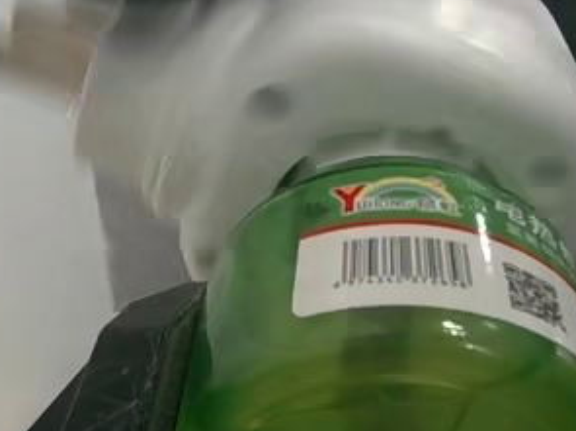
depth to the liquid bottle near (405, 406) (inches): 2.5
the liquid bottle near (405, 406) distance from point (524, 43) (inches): 2.0
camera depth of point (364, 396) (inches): 2.5
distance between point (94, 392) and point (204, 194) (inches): 1.4
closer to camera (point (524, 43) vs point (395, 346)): point (395, 346)
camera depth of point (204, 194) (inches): 3.9
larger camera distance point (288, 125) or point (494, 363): point (288, 125)
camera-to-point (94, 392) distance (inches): 2.8
